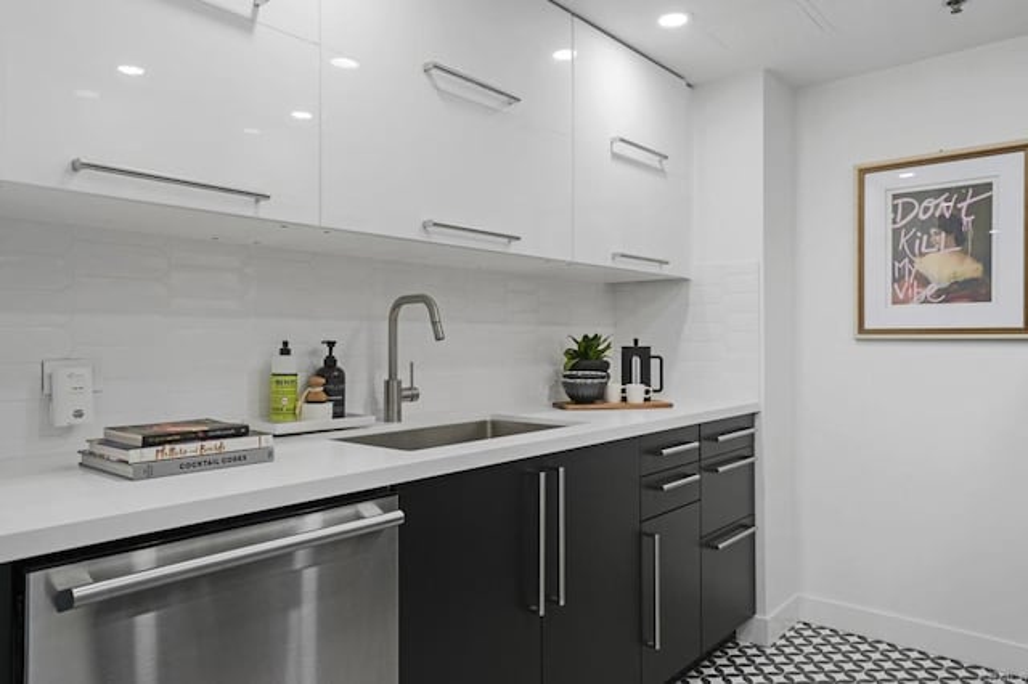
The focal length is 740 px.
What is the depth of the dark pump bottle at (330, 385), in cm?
215.0
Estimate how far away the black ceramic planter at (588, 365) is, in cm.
291.6
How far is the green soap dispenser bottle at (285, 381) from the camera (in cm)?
202.3
